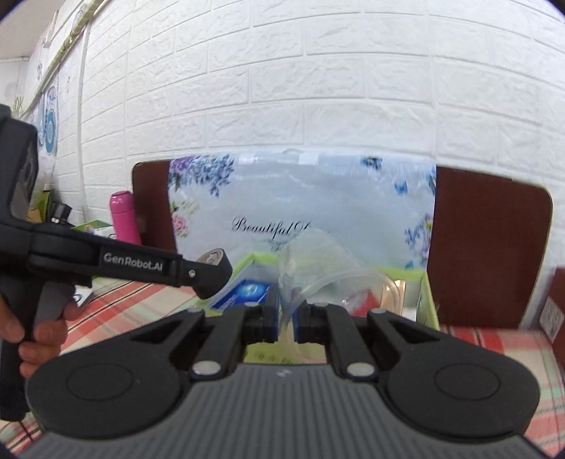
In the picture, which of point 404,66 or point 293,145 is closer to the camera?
point 404,66

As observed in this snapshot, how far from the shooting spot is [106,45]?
528 mm

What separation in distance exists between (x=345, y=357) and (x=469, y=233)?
34.7 centimetres

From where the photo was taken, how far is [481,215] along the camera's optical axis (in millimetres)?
291

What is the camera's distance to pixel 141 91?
19.97 inches

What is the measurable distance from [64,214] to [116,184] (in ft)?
0.880

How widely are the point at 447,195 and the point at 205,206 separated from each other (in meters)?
0.405

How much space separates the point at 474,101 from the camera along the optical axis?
26.8 cm

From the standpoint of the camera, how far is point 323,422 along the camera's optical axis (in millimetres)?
40

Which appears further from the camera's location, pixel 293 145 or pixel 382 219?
pixel 293 145

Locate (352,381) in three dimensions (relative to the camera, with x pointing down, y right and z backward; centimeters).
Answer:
(3.6, 1.6, -5.3)

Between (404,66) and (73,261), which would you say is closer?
(73,261)

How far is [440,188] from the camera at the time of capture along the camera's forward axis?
12.20 inches

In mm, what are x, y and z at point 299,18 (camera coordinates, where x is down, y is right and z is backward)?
(-349, 26, -331)

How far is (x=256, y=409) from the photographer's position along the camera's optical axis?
4.3 centimetres

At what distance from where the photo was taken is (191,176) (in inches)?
18.59

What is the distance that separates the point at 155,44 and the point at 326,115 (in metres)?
0.466
